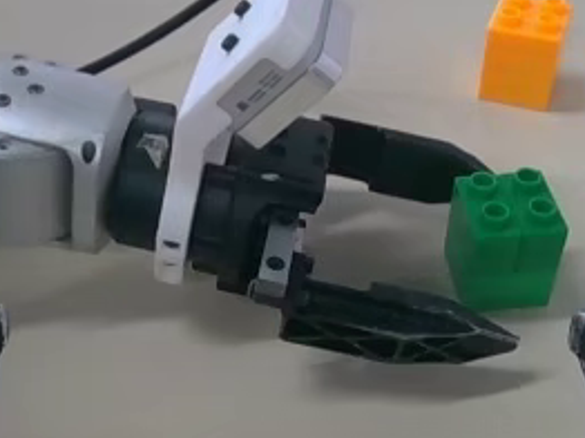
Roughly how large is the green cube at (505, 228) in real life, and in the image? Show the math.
Actual span ≈ 4.4 cm
Edge pixels: (502, 174), (511, 306)
Span in pixels = √((511 - 502)² + (306 - 174)²) = 132 px
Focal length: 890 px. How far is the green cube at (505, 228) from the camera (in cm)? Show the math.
Depth = focal length · actual span / span in pixels = 890 · 4.4 / 132 = 29.7 cm
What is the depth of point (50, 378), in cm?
29.5
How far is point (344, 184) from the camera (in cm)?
35.6
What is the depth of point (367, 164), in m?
0.321
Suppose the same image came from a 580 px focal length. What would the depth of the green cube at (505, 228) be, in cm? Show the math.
Depth = focal length · actual span / span in pixels = 580 · 4.4 / 132 = 19.3 cm
